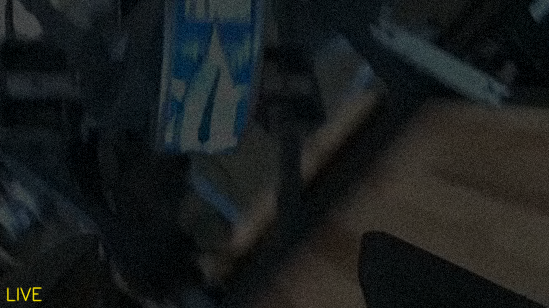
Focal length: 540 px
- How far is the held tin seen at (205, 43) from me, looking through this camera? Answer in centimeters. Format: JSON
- {"value_cm": 19.5}
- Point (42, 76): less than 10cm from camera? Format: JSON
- {"value": false}
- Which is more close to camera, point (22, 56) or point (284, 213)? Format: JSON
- {"value": "point (22, 56)"}
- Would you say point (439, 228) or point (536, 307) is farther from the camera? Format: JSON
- {"value": "point (439, 228)"}
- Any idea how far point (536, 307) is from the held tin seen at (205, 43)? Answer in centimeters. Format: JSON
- {"value_cm": 14.5}
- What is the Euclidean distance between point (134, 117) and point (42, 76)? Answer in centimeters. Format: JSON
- {"value_cm": 7.3}
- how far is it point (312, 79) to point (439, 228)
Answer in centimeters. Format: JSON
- {"value_cm": 24.0}
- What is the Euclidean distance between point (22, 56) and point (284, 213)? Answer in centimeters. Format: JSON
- {"value_cm": 42.0}
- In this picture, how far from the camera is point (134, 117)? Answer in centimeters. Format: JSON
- {"value_cm": 23.9}
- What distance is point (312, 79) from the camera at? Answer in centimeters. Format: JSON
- {"value_cm": 32.4}
